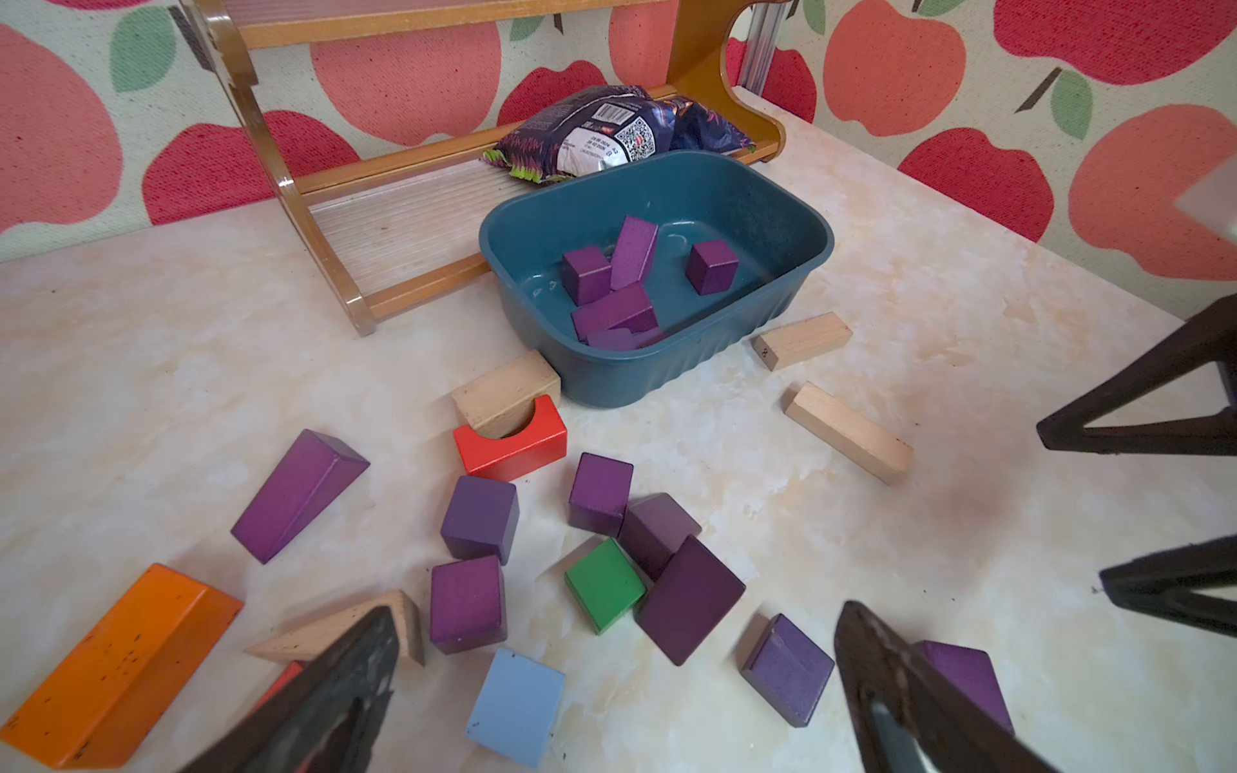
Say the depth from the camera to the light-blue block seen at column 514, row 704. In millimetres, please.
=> 168 millimetres
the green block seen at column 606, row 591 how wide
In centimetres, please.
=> 2.9 centimetres
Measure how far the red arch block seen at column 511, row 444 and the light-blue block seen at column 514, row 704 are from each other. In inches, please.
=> 4.4 inches
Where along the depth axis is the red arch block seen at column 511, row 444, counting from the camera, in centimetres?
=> 23.8 centimetres
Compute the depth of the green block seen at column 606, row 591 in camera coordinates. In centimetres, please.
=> 20.9 centimetres
